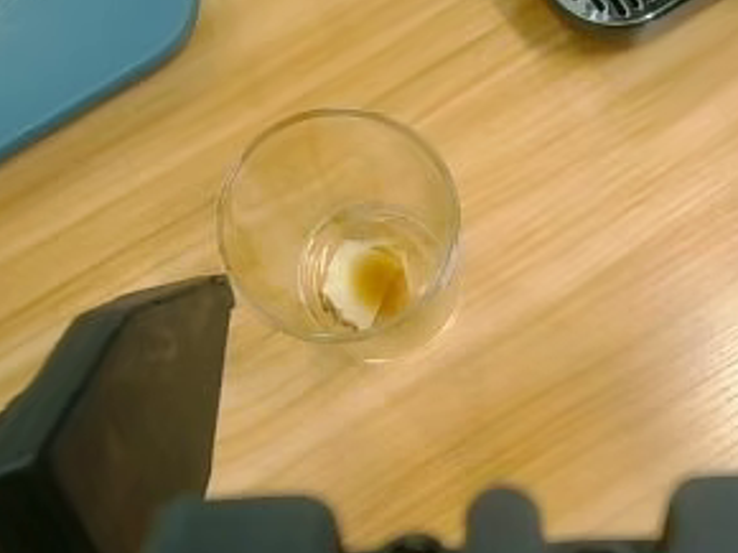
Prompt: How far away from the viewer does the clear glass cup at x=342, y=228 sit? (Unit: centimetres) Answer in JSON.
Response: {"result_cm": 30.4}

